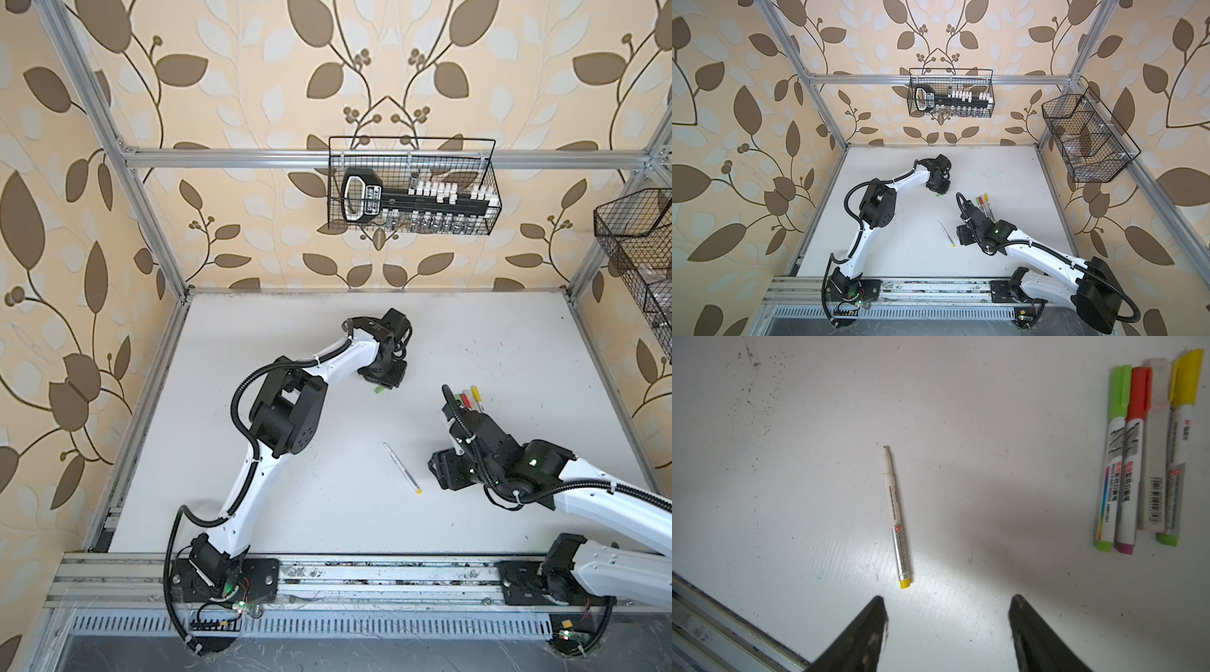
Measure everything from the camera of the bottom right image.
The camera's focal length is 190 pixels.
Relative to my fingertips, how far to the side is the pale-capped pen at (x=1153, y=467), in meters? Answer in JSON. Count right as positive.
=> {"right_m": 0.171}
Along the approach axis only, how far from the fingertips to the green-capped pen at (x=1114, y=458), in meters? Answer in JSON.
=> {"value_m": 0.095}
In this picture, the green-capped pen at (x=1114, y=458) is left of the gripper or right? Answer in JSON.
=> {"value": "right"}
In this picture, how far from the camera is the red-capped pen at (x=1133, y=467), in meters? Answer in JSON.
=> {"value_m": 0.157}
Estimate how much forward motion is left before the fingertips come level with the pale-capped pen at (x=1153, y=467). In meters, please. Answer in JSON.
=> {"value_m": 0.089}
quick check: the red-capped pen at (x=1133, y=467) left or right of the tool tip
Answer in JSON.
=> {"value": "right"}
